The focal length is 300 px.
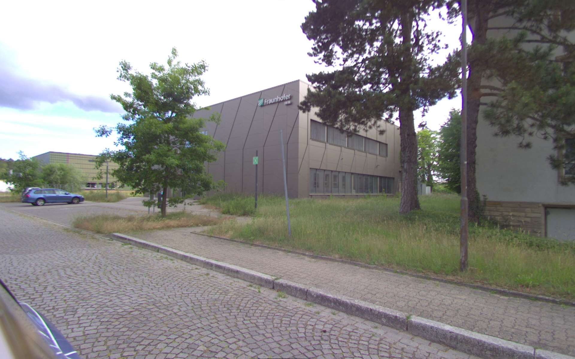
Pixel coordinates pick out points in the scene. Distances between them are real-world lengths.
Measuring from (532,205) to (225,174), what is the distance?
23371mm

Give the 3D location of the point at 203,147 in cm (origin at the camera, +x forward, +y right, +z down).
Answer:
(1227, -326, -122)

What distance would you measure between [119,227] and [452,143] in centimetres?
4700

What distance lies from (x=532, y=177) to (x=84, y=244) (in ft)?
60.4

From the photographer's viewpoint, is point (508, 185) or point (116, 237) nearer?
point (116, 237)

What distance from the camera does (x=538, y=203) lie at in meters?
14.0

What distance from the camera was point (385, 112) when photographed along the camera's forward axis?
9.64 meters

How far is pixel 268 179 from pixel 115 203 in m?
15.2

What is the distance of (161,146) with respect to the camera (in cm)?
1112

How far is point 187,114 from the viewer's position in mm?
13087

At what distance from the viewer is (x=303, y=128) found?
959 inches

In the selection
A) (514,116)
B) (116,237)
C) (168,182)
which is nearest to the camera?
(514,116)

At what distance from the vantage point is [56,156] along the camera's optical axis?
78.2 m

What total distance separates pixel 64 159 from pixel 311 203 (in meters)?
83.8

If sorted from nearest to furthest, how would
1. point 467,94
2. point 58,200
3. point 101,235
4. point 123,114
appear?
point 467,94, point 101,235, point 123,114, point 58,200

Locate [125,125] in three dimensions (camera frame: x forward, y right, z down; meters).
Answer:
(12.62, -6.67, -2.17)

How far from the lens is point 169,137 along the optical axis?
481 inches

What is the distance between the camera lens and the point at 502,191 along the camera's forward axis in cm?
1500

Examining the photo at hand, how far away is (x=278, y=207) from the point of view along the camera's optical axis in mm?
16277

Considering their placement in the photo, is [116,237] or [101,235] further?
[101,235]

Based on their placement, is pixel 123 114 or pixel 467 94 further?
pixel 123 114

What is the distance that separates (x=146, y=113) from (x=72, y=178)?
70618mm

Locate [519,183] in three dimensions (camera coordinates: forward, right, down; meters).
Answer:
(14.47, 11.45, 0.24)
